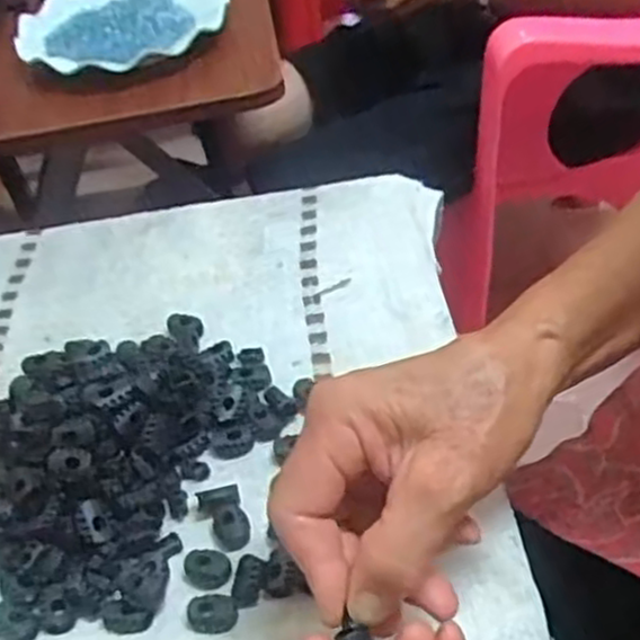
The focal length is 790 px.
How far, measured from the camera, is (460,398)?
0.276 metres

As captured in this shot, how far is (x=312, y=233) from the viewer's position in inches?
21.77

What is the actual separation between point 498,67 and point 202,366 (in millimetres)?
442

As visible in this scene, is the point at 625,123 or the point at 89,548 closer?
the point at 89,548

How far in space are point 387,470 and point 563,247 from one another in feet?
3.495

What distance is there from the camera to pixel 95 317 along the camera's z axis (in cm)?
52.1

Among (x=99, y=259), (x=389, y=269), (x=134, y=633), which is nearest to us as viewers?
(x=134, y=633)

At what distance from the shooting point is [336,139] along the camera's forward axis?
900 mm

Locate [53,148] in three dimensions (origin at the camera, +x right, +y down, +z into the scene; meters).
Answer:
(-0.218, -0.140, 0.681)

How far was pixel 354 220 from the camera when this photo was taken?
553mm

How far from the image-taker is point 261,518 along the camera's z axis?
1.290 ft

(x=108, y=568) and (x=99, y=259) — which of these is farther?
(x=99, y=259)

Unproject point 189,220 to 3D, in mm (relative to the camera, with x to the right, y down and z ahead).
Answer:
(-93, -71, 584)

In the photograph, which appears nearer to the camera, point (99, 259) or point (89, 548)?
point (89, 548)

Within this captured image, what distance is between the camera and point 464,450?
0.269 meters

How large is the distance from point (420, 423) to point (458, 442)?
0.015 m

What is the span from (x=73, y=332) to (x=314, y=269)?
0.521 feet

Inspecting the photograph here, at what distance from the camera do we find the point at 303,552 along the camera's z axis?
276 millimetres

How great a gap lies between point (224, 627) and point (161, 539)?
6.0 centimetres

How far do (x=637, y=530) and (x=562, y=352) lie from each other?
0.155 meters

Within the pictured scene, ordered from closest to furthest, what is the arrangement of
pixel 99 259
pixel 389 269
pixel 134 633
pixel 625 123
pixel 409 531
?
pixel 409 531
pixel 134 633
pixel 389 269
pixel 99 259
pixel 625 123

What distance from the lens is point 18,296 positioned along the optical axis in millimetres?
548

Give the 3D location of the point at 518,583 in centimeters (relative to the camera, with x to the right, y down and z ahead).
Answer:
(9.1, 12.1, 34.8)
